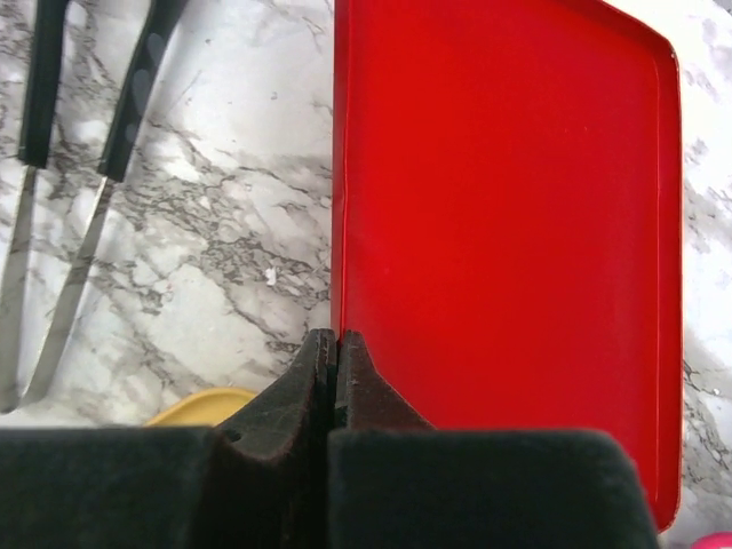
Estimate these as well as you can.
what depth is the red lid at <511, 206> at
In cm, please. Around 20.7 cm.
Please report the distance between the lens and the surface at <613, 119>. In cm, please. Around 25.0 cm.
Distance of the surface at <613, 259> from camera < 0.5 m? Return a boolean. True
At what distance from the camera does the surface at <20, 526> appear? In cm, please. Around 3.0 cm.
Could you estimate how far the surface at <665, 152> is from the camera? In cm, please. Around 26.8 cm.
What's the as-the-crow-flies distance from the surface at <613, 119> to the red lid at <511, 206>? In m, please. Around 0.091 m.
